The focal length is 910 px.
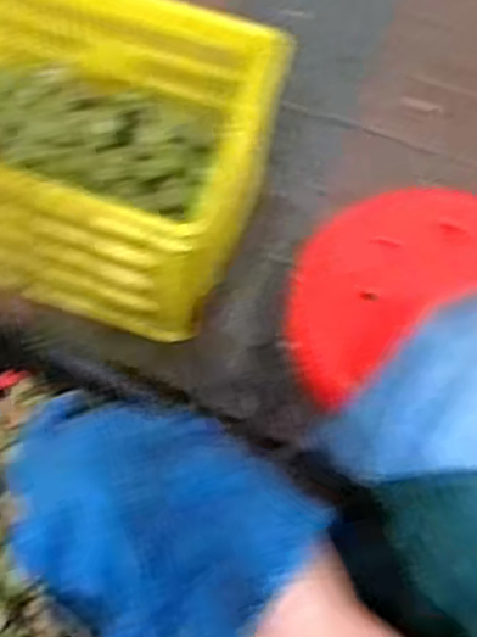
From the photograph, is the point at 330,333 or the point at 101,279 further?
the point at 101,279

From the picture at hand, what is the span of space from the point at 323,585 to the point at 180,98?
3.251 feet

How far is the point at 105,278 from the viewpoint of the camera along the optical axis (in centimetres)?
119.0

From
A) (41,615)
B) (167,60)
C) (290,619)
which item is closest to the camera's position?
(290,619)

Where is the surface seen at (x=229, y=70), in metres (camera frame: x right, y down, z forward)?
(-0.012, -0.334, 1.201)

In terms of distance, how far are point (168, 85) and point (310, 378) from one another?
2.021ft

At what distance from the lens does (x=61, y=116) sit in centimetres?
133.5

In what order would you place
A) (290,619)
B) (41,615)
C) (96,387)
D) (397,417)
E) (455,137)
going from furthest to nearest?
(455,137)
(96,387)
(41,615)
(397,417)
(290,619)

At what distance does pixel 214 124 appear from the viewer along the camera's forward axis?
1261 millimetres

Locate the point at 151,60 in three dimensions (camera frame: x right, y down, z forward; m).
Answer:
(-0.123, -0.368, 1.265)

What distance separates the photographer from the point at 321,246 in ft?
2.774

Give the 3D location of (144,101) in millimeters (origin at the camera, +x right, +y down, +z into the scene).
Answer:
(-137, -315, 1294)

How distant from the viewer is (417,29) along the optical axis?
1784mm

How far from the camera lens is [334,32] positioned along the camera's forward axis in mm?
1897

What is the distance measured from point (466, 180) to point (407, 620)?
1.372 metres

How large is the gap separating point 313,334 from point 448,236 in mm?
161

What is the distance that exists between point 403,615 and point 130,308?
71.2cm

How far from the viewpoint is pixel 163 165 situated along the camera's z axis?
1236mm

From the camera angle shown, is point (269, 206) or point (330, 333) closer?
point (330, 333)

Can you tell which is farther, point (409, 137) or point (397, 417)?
point (409, 137)

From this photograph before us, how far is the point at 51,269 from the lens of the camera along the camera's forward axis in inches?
48.33

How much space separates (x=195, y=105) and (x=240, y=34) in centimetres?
13.0

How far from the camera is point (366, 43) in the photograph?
1843 mm
